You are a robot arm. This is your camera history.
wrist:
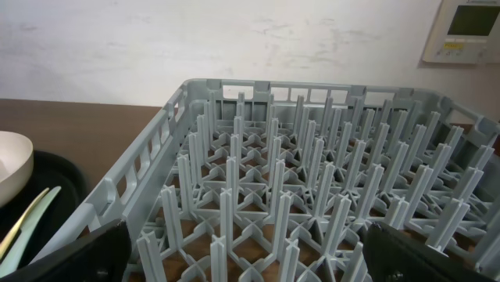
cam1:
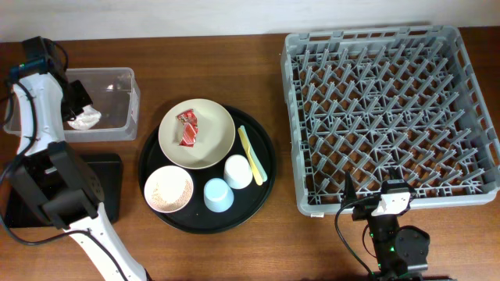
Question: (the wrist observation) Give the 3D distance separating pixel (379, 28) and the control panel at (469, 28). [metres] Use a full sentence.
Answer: The direct distance between pixel (379, 28) and the control panel at (469, 28) works out to 0.168 m.

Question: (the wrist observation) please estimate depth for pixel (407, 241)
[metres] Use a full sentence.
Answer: Pixel (407, 241) lies at roughly 0.075 m from the camera.

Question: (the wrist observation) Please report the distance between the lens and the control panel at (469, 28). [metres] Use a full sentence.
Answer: The camera is separated from the control panel at (469, 28) by 0.504 m.

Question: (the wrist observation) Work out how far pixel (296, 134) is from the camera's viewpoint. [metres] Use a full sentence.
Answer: Measured from the camera, pixel (296, 134) is 0.509 m away.

